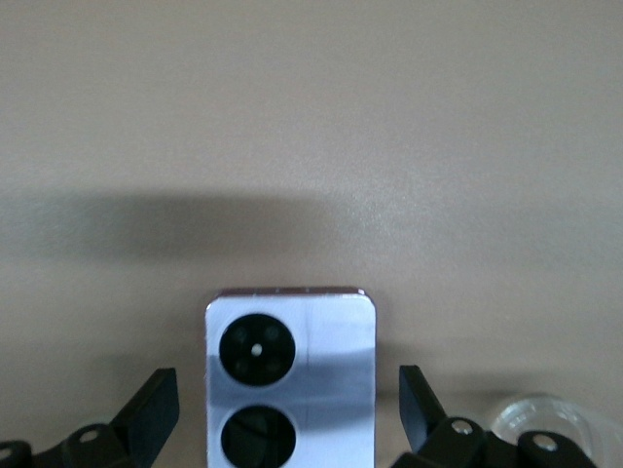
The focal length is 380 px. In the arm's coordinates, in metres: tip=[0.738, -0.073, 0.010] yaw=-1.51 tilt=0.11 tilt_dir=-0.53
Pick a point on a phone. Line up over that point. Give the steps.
Phone: pixel (290, 360)
Where the gripper would land: (288, 372)
Offset right in the image ≈ 0.001 m
Offset up in the image ≈ 0.006 m
Image right, in the arm's axes = (cos(yaw), sin(yaw)) = (cos(-1.51), sin(-1.51)) = (0.061, -0.998)
Image up, in the arm's axes = (-sin(yaw), cos(yaw)) = (0.998, 0.061)
Move = offset right × image right + offset up × image up = 0.001 × (0.061, -0.998) + 0.006 × (0.998, 0.061) = (0.006, -0.001) m
Target = tip + move = (0.738, -0.073) + (0.006, -0.001) = (0.744, -0.074) m
Distance to move = √(0.006² + (-0.001)²) = 0.006 m
Lined up before the move (within 0.02 m)? 0.006 < 0.02, so yes
